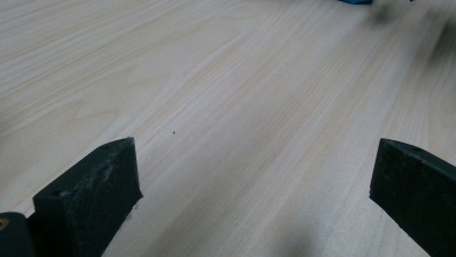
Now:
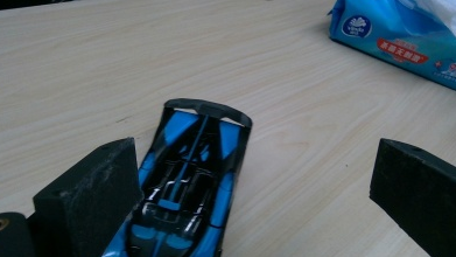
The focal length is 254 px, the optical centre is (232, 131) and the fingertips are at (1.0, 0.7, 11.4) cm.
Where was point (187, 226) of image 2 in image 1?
out of view
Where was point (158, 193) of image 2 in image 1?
out of view
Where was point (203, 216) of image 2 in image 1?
out of view
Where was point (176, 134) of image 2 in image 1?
out of view
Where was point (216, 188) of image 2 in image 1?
out of view
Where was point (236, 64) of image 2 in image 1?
[27, 8]
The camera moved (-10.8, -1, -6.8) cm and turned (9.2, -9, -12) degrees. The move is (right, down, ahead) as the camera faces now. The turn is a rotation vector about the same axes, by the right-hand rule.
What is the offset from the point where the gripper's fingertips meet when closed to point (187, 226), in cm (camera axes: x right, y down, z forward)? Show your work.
Same point in image 1: out of view, so can't triangulate
Depth by eye ≈ 13.6 cm
Right of the camera = (x − centre x) × depth / focal length = (187 − 232) × 13.6 / 254 = -2.4 cm
Down from the camera = (y − centre y) × depth / focal length = (226 − 131) × 13.6 / 254 = 5.1 cm
Offset = (right, down, depth) − fingertips = (-2.4, 5.1, 13.6) − (1.0, 0.7, 11.4) = (-3.4, 4.4, 2.2) cm
Would the fingertips close on that exact spot? no
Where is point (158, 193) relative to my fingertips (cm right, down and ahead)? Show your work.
Same point in image 1: out of view, so can't triangulate
Depth by eye ≈ 14.3 cm
Right of the camera = (x − centre x) × depth / focal length = (158 − 232) × 14.3 / 254 = -4.2 cm
Down from the camera = (y − centre y) × depth / focal length = (193 − 131) × 14.3 / 254 = 3.5 cm
Offset = (right, down, depth) − fingertips = (-4.2, 3.5, 14.3) − (1.0, 0.7, 11.4) = (-5.2, 2.8, 2.9) cm
Would the fingertips close on that exact spot? no
